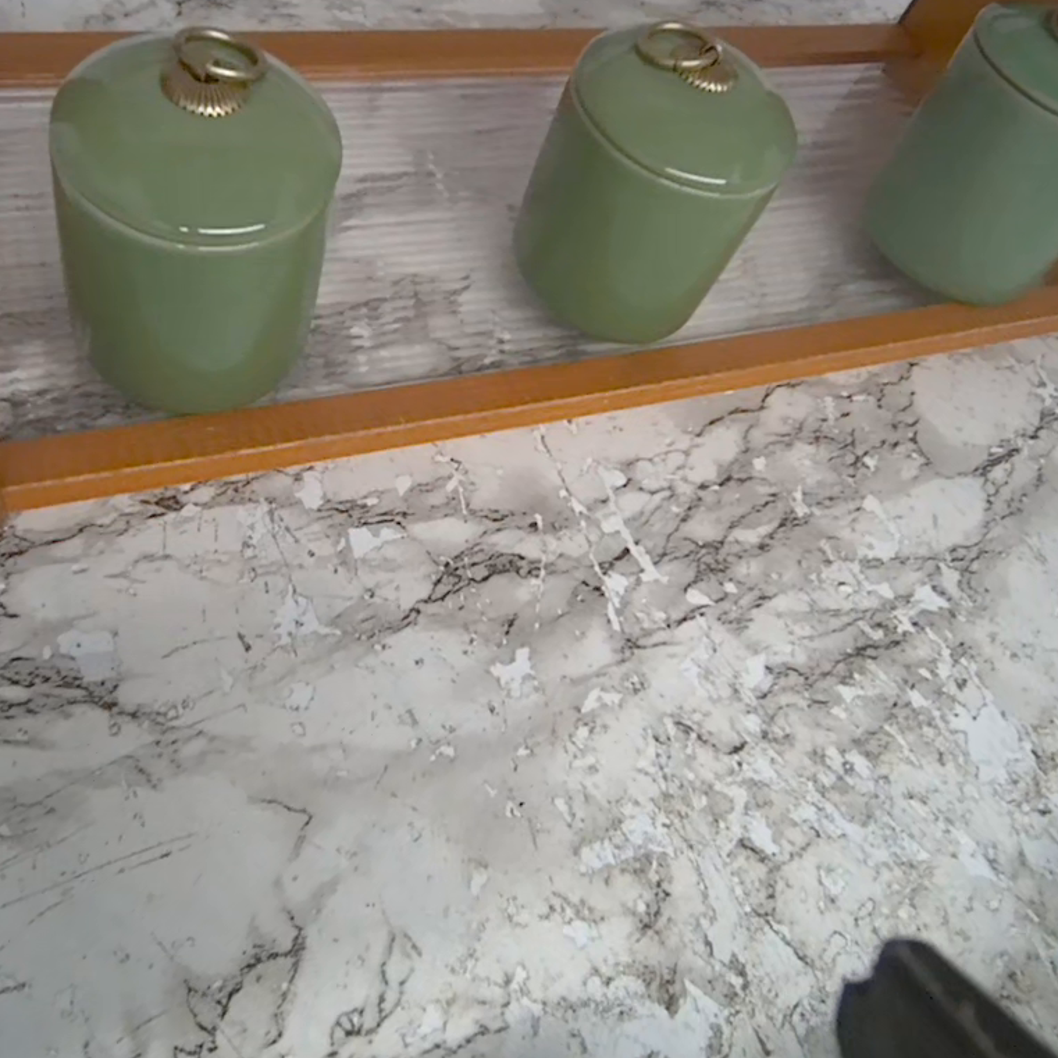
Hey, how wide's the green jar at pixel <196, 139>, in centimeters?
I'd put it at 6.8 cm.
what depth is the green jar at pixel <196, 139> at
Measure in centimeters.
It's 22.7 cm away.
